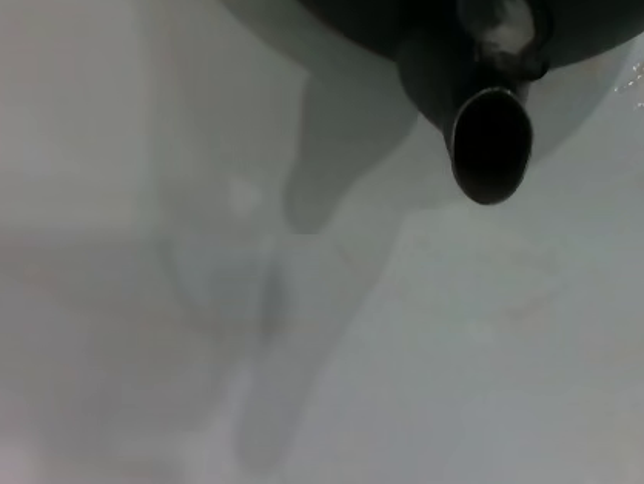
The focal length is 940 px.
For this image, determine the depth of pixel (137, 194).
Roughly 248 millimetres
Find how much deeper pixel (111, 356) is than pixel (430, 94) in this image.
Roughly 56 millimetres
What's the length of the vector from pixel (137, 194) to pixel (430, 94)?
Roughly 98 millimetres
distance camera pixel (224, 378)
Roughly 237 millimetres
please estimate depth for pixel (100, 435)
Roughly 233 millimetres
